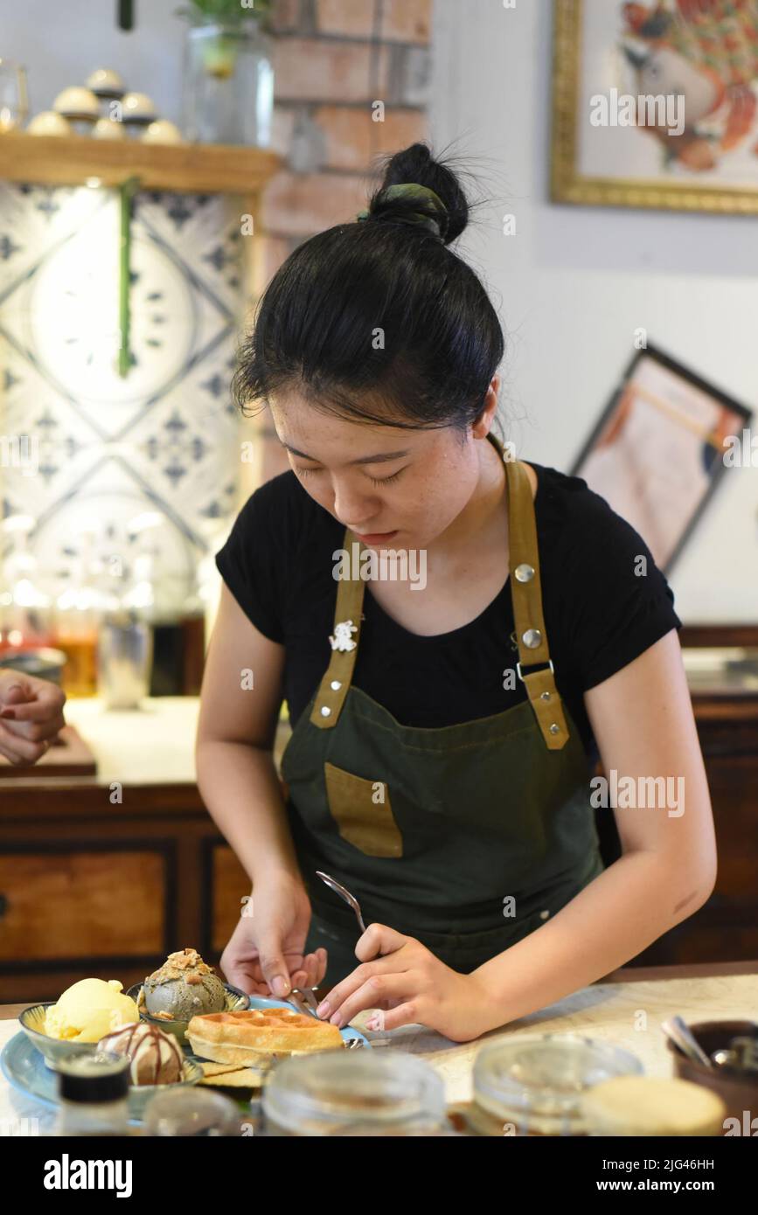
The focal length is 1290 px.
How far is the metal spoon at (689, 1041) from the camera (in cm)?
97.2
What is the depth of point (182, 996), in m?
1.273
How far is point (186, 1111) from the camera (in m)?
0.813
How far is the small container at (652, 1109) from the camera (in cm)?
79.1
